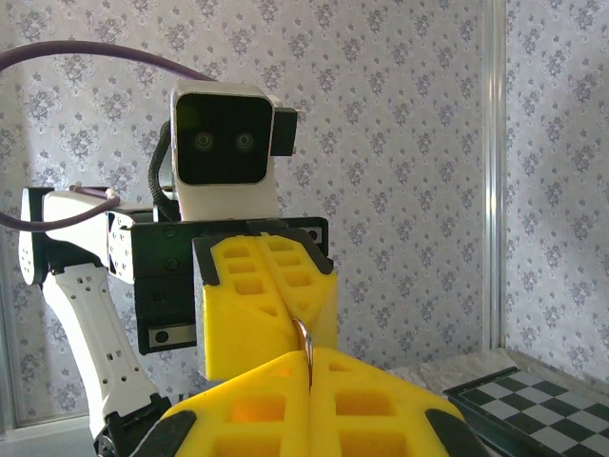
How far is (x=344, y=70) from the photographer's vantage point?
0.775 metres

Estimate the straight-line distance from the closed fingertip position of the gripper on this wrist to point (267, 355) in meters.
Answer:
0.025

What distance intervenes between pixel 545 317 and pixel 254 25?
2.809 feet

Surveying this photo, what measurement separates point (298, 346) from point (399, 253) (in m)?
0.762

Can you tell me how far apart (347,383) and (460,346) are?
0.949 m

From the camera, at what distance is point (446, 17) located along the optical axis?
2.739 feet

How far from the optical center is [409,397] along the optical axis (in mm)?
67

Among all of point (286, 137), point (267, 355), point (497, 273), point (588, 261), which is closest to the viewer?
point (267, 355)

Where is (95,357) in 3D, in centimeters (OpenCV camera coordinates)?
(-23.1, 14.1, 40.4)

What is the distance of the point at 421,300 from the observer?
0.867m

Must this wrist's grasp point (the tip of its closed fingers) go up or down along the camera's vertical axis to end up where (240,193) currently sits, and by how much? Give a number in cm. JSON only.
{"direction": "up", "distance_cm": 5.3}

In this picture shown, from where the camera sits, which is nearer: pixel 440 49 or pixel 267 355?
pixel 267 355

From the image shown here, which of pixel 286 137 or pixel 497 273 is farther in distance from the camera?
pixel 497 273

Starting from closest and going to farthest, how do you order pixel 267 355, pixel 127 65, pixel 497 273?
pixel 267 355, pixel 127 65, pixel 497 273

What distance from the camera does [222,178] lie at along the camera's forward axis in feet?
0.591

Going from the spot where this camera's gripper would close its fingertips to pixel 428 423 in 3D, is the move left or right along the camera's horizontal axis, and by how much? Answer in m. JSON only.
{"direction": "right", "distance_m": 0.019}

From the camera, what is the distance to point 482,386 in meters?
0.624

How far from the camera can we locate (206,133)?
6.55 inches

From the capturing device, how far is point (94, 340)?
414mm

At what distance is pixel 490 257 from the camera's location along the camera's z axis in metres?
0.901

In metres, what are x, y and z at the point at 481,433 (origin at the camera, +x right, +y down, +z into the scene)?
(0.261, 0.303, 0.545)

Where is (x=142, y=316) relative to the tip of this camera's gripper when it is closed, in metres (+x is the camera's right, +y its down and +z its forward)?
(-0.076, 0.005, 0.077)

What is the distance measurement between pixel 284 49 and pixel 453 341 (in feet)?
2.513

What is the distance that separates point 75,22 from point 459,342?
103.5 cm

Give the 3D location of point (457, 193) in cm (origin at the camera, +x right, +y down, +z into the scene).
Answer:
(35.8, -8.3, 87.6)

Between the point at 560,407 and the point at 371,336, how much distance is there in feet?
1.209

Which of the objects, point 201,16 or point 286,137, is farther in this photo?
point 201,16
